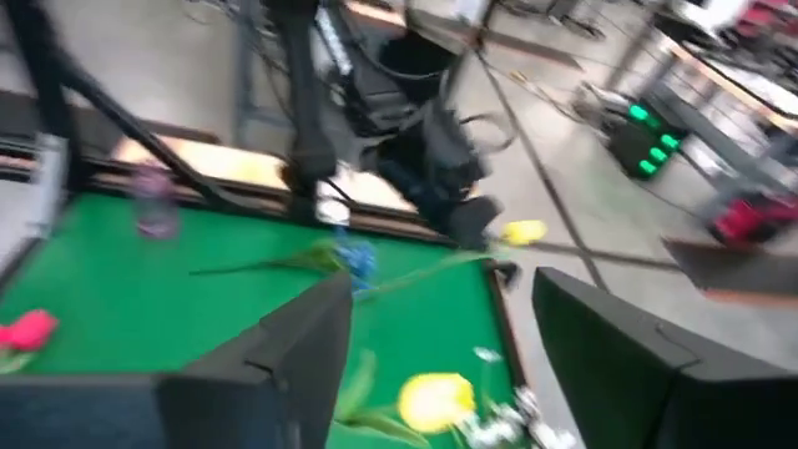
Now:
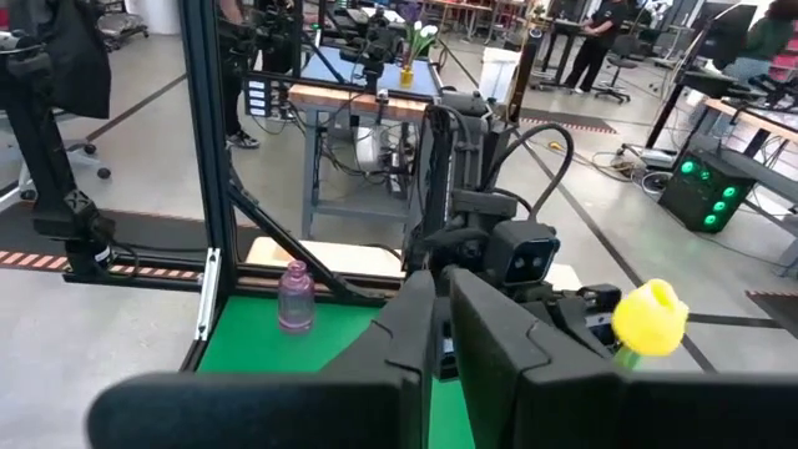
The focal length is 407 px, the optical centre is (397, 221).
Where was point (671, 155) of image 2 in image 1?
[629, 100]
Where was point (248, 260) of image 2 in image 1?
[114, 155]
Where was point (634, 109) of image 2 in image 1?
[605, 47]
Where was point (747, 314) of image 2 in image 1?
[654, 257]
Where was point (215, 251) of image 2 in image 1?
[59, 140]
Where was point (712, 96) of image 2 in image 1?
[677, 42]
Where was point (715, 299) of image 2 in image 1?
[632, 242]
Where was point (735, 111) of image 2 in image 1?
[694, 61]
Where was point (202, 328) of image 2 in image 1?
[40, 225]
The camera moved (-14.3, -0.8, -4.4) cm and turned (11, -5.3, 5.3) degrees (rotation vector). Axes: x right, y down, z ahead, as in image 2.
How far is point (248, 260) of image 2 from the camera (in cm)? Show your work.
In image 1: (114, 155)
Lens distortion: small
Without the rotation = (114, 155) rotated by (-11, 5.3, -5.3) degrees = (167, 258)
Parallax in x = 167 - 248 = -81 px
Pixels from centre = 167 - 397 = -230 px
Depth = (focal length * move right - pixels from centre * move ahead) / parallax = (407 * (-14.3) - (-230) * (-4.4)) / (-81) = (-5820.1 - 1012) / (-81) = -6832.1 / (-81) = 84.3 cm
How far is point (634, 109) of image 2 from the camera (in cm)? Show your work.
In image 1: (605, 47)
Lens distortion: small
Without the rotation = (605, 47) rotated by (-11, 5.3, -5.3) degrees = (626, 108)
Parallax in x = 626 - 634 = -8 px, too small to triangulate
Estimated depth ~ 517.8 cm
